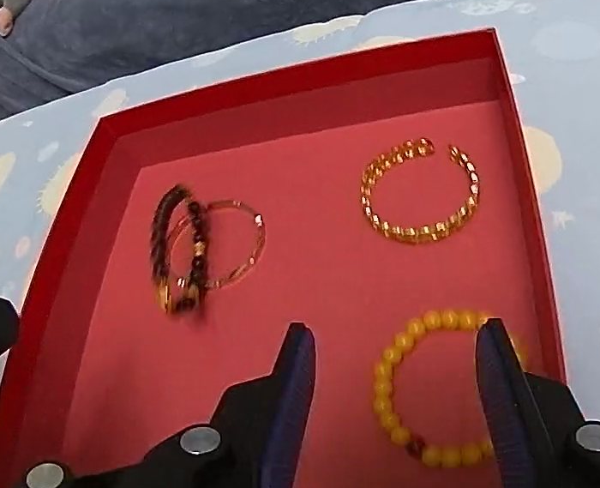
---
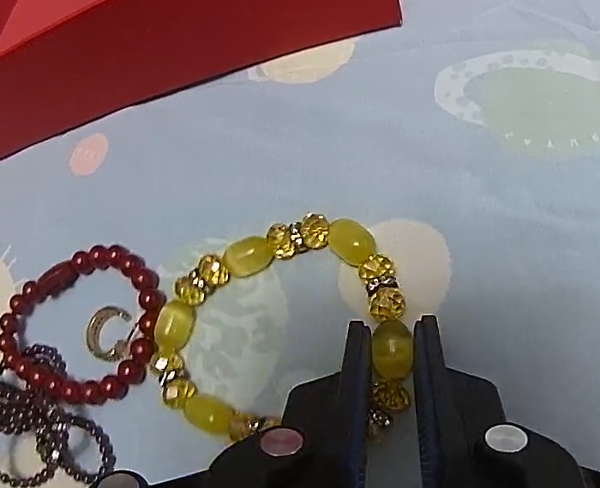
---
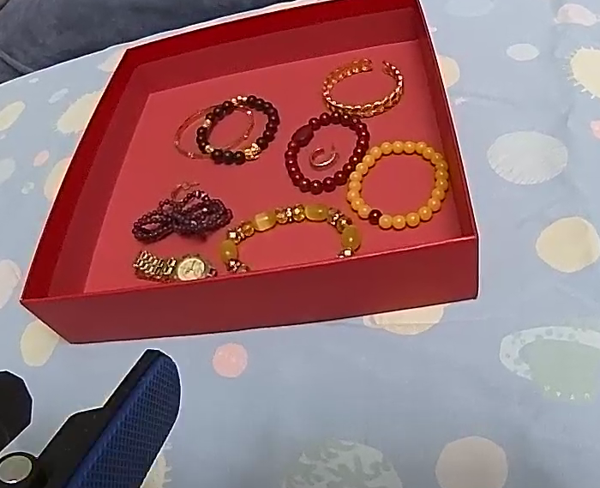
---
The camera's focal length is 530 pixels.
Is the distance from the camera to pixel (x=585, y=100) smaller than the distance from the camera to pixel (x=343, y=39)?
Yep
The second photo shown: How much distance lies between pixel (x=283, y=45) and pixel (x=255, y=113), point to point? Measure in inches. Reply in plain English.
The direct distance between pixel (x=283, y=45) and pixel (x=255, y=113) works out to 1.0 in.
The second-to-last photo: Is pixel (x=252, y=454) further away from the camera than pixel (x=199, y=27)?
Nope
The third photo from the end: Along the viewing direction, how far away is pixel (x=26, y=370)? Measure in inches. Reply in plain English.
Pixel (x=26, y=370) is at a depth of 9.5 in.
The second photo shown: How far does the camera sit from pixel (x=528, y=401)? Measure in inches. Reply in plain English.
The depth of pixel (x=528, y=401) is 4.4 in.
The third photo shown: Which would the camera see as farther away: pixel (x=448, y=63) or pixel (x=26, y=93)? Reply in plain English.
Comparing pixel (x=26, y=93) and pixel (x=448, y=63), the more distant object is pixel (x=26, y=93).
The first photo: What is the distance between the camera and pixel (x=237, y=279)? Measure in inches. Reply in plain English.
The image puts pixel (x=237, y=279) at a depth of 10.5 in.
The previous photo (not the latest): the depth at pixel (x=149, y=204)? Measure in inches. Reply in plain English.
The depth at pixel (x=149, y=204) is 6.9 in.
